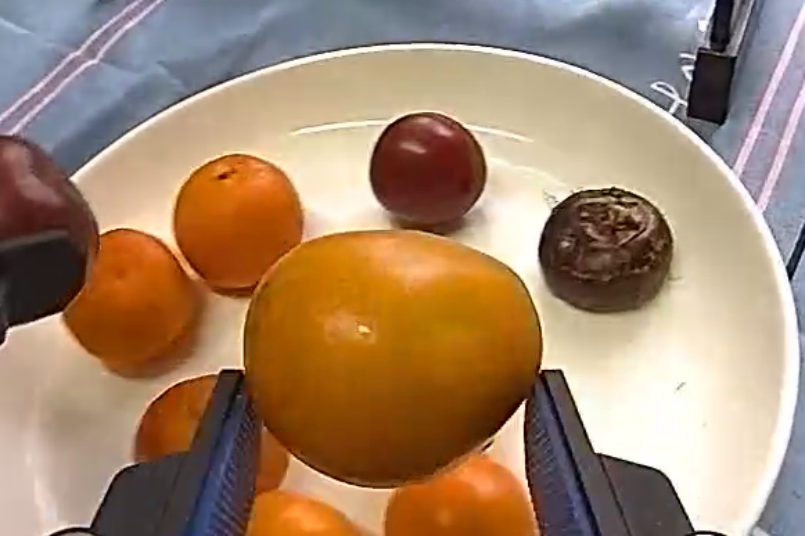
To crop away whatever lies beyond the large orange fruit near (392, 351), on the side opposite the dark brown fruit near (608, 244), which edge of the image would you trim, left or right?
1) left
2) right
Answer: 1) left
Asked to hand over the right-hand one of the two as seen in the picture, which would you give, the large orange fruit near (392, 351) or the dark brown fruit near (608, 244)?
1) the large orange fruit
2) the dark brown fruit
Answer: 2) the dark brown fruit
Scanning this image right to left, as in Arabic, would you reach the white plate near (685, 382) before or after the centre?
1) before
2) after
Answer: 1) before
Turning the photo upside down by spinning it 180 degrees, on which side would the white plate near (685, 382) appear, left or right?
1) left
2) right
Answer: 1) left
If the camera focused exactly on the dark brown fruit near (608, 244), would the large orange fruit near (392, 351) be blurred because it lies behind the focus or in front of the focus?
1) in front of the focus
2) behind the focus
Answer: 1) in front of the focus
